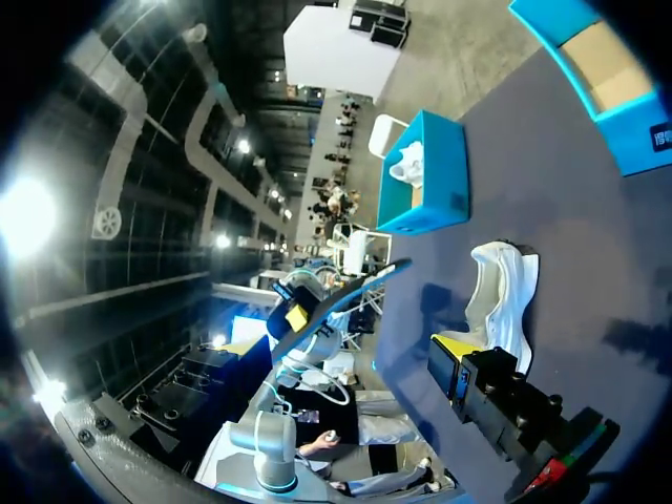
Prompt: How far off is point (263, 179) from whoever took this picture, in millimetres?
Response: 7002 mm

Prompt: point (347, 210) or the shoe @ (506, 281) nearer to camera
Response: The shoe @ (506, 281)

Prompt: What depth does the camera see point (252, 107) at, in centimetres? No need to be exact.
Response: 570 cm

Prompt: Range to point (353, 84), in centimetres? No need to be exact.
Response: 454 cm

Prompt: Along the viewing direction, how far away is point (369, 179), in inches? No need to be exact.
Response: 203 in

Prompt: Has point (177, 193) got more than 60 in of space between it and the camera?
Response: Yes

